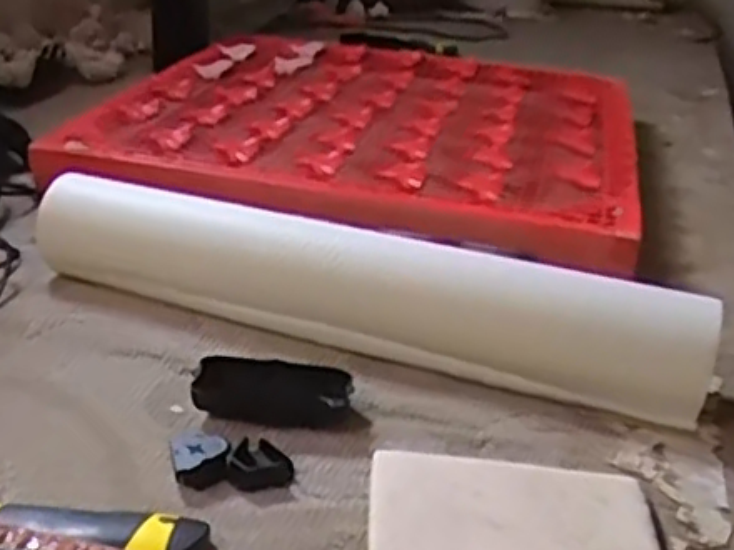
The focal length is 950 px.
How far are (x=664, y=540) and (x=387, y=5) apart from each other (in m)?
1.43

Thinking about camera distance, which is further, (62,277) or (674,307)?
(62,277)

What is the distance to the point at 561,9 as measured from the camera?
6.340ft

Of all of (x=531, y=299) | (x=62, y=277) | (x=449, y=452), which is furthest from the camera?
(x=62, y=277)

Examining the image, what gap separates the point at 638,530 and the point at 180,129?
2.068ft

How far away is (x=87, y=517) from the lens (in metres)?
0.55

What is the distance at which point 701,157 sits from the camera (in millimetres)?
1237

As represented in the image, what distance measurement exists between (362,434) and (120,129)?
1.632ft

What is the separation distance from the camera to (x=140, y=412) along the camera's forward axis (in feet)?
2.15

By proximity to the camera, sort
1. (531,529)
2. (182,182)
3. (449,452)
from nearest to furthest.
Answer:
(531,529)
(449,452)
(182,182)

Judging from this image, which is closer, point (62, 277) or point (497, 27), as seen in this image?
point (62, 277)

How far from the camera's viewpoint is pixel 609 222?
0.87 metres

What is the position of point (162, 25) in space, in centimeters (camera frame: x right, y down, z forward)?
(-29.6, -36.1, 136.4)

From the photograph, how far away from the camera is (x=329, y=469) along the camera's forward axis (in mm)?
615

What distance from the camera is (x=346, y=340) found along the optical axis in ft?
2.41

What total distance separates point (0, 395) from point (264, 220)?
0.24 metres

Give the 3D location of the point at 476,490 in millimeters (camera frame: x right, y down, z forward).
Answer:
(67, 133, 590)

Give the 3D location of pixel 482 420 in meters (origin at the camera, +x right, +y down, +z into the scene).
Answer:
(0.082, 0.103, 0.673)

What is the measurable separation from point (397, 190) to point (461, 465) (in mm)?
344

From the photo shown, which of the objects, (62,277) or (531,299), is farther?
(62,277)

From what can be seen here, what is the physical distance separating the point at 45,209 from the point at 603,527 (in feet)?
1.61

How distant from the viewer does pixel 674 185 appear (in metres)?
1.13

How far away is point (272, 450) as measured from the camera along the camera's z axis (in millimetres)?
615
